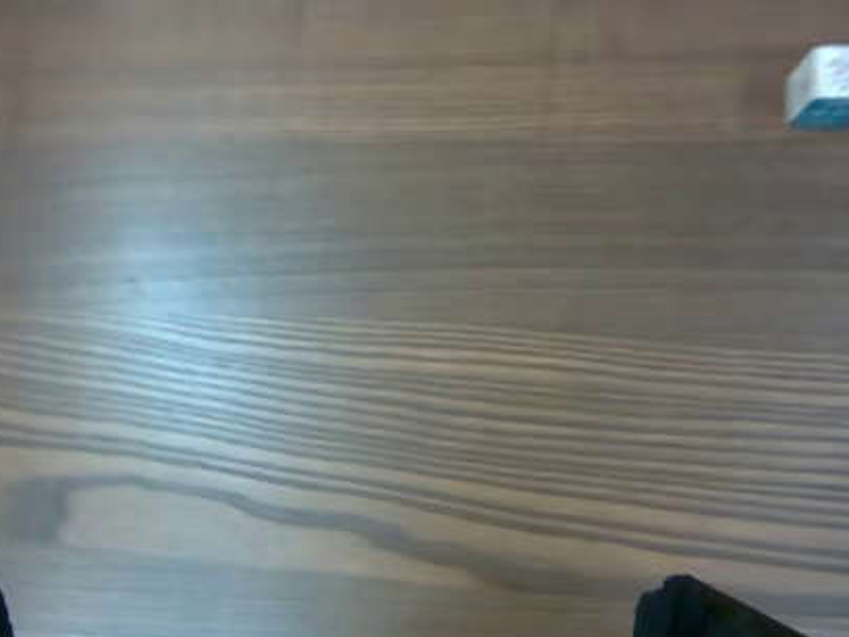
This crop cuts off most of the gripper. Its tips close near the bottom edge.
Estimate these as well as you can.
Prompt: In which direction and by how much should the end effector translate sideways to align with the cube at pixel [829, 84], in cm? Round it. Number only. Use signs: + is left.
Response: -27

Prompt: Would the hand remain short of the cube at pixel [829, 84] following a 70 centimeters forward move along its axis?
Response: no

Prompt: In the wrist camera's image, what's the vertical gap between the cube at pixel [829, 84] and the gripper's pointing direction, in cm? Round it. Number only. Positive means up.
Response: 5

